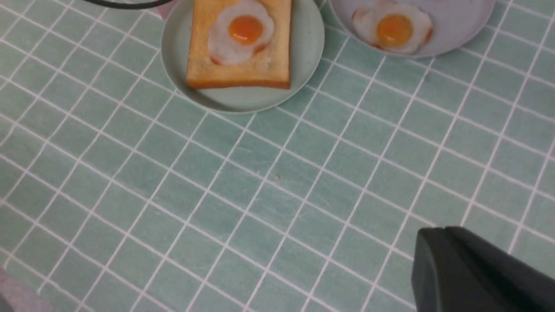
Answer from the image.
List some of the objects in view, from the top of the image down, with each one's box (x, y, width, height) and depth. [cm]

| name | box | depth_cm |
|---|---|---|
| fried egg | [208, 0, 67, 65] | 45.0 |
| fried egg | [352, 0, 81, 54] | 45.4 |
| green plate | [161, 0, 163, 113] | 46.4 |
| toast bread slice | [186, 0, 108, 89] | 43.6 |

